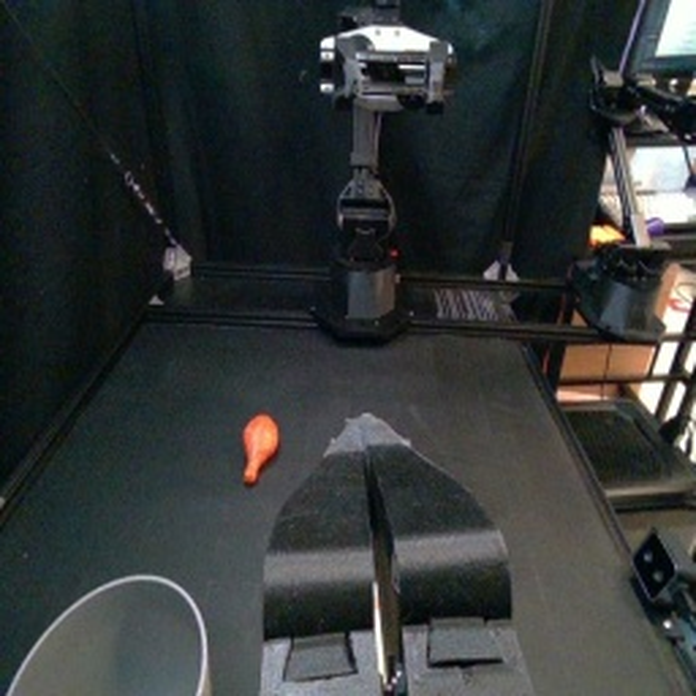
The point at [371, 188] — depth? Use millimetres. 763mm
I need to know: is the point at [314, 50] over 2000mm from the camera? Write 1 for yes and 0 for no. 0
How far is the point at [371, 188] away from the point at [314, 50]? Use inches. 14.3in
